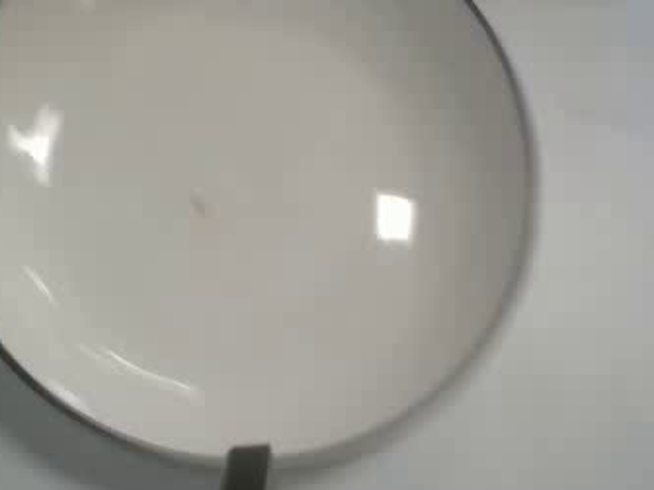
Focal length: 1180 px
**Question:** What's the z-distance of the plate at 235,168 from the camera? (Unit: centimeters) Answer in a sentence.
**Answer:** The plate at 235,168 sits 38.6 cm from the camera.

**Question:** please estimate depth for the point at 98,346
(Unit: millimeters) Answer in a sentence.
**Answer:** The camera sees the point at 98,346 at a depth of 357 mm.

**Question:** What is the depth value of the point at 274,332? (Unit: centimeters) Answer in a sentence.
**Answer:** In camera coordinates, the point at 274,332 has a depth of 37.2 cm.

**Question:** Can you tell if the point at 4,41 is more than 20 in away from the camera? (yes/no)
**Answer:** No.

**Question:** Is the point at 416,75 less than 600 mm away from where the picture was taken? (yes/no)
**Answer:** Yes.

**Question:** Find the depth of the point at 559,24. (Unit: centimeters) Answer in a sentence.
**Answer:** Relative to the camera, the point at 559,24 sits at a depth of 42.1 cm.

